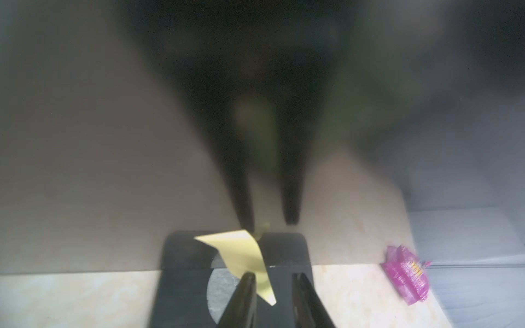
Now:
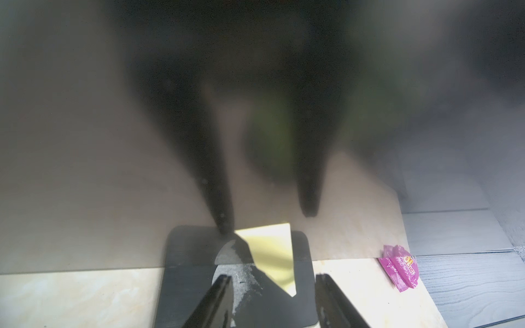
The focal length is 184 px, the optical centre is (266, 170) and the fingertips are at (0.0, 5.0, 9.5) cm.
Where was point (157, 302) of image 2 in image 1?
[153, 302]
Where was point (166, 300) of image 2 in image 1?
[163, 299]
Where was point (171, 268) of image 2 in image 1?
[169, 271]
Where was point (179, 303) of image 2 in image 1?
[175, 303]
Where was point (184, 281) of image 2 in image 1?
[180, 283]
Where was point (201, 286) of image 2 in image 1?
[197, 287]
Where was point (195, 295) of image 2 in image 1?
[192, 296]
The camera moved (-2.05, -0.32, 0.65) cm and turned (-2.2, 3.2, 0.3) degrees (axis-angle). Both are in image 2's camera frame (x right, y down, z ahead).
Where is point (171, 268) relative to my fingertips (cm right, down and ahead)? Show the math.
Same point in image 1: (169, 271)
Lens distortion: small
With the camera's turn undone = (169, 271) rotated by (2.2, -3.2, -0.3) degrees = (158, 266)
Disparity in x = 158 - 171 = -13 px
Pixels from centre = 158 - 266 = -108 px
Depth = (focal length × move right - pixels from centre × move ahead) / disparity = (184 × (-2.05) - (-108) × 0.65) / (-13) = (-377.2 - (-70.2)) / (-13) = -307 / (-13) = 23.6 cm
Right of the camera ≈ -12.2 cm
Down from the camera ≈ 11.9 cm
Offset = (right, down, depth) - fingertips = (-12.2, 11.9, 23.6) - (0.0, 5.0, 9.5) = (-12.2, 6.9, 14.1) cm
Would closing now pinch that exact spot? no
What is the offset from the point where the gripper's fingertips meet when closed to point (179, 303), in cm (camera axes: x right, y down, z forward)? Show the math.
Same point in image 1: (175, 303)
Lens distortion: small
With the camera's turn undone = (175, 303) rotated by (2.2, -3.2, -0.3) degrees = (165, 297)
Disparity in x = 165 - 179 = -14 px
Pixels from centre = 165 - 266 = -101 px
Depth = (focal length × move right - pixels from centre × move ahead) / disparity = (184 × (-2.05) - (-101) × 0.65) / (-14) = (-377.2 - (-65.65)) / (-14) = -311.55 / (-14) = 22.3 cm
Right of the camera ≈ -10.5 cm
Down from the camera ≈ 15.2 cm
Offset = (right, down, depth) - fingertips = (-10.5, 15.2, 22.3) - (0.0, 5.0, 9.5) = (-10.5, 10.2, 12.8) cm
Would closing now pinch that exact spot? no
